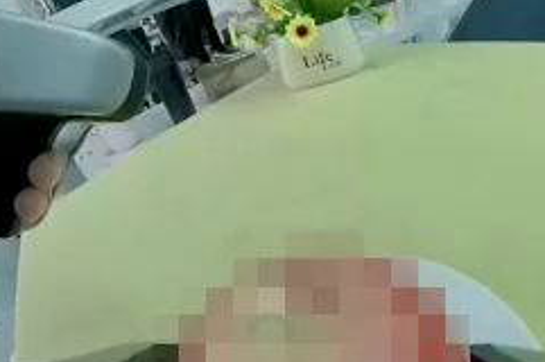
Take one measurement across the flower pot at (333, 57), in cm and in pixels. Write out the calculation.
Real span ≈ 11.4 cm
Edges: (278, 69), (357, 42)
Apparent span = √((357 − 278)² + (69 − 42)²) = 83 px
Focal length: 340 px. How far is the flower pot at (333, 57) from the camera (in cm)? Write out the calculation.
Distance = focal length × real span ÷ apparent span = 340 × 11.4 ÷ 83 = 46.7 cm
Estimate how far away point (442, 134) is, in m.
0.260
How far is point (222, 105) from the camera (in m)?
0.530
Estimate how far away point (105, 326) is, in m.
0.194
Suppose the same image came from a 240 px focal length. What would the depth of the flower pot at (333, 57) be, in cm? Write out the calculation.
Distance = focal length × real span ÷ apparent span = 240 × 11.4 ÷ 83 = 33.0 cm
